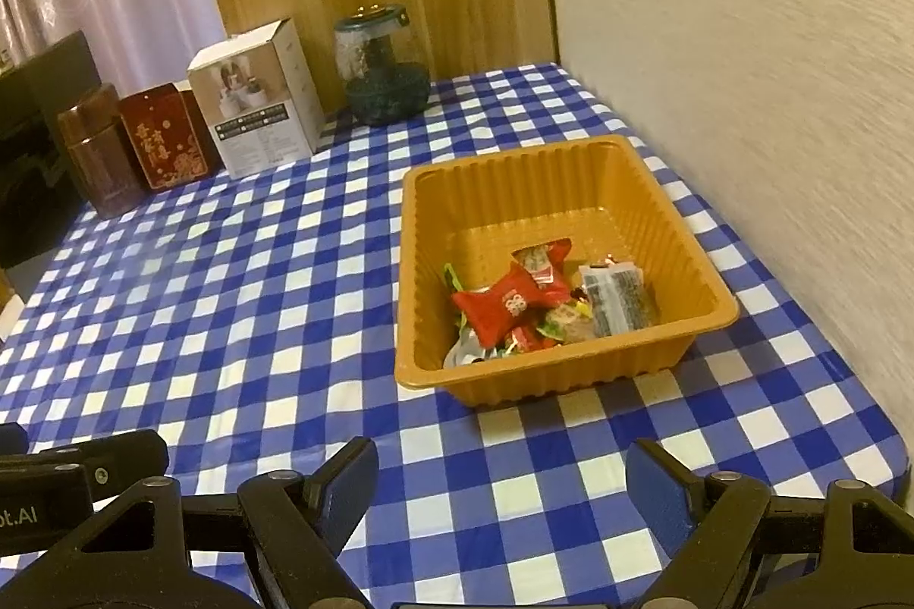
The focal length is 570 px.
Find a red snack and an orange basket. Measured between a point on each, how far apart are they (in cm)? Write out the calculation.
Red snack: at (497, 309), depth ~ 41.7 cm
Orange basket: at (472, 210), depth ~ 55.0 cm
Gap in the image plane ~ 10.1 cm
Depth gap = 55.0 - 41.7 = 13.3 cm
Total distance = sqrt(gap in the image plane**2 + depth gap**2) = sqrt(10.1**2 + 13.3**2) = 16.7 cm
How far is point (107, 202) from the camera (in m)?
0.728
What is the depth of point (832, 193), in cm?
34.8
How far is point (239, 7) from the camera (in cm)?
71.1
